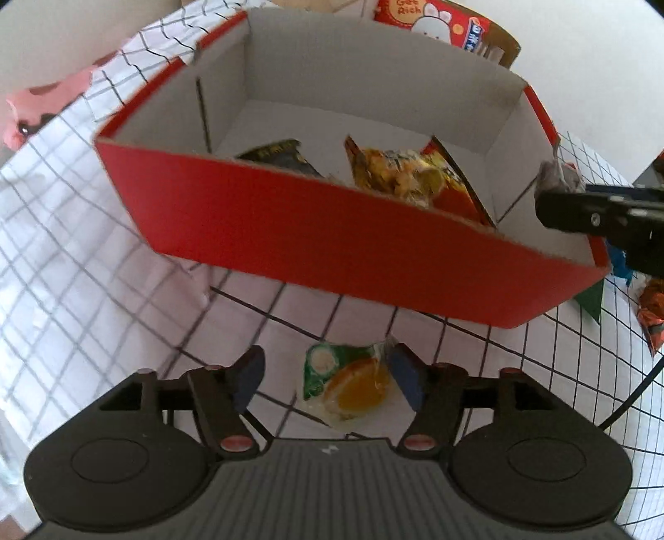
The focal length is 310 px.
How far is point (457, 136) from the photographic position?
11.35 inches

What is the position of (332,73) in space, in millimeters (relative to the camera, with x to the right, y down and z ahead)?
(1, -187, 255)

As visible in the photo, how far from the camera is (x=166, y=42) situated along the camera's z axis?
306 millimetres

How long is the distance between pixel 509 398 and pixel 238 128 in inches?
11.48

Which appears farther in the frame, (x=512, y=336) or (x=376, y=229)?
(x=512, y=336)

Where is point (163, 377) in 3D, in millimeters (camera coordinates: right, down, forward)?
(-100, 63, 157)

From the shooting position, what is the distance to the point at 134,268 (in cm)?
18.3

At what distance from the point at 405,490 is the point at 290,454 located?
0.97 inches

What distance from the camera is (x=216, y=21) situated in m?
0.32

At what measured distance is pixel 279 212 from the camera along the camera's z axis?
0.13 m

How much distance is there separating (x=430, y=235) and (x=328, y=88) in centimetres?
22.4

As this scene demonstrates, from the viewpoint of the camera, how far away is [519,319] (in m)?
0.19

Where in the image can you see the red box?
(291, 233)

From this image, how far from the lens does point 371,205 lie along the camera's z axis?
0.11 m

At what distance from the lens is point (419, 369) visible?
0.10m

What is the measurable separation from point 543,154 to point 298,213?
0.20m

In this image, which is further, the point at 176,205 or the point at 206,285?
the point at 206,285

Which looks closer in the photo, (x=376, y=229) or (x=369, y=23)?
(x=376, y=229)
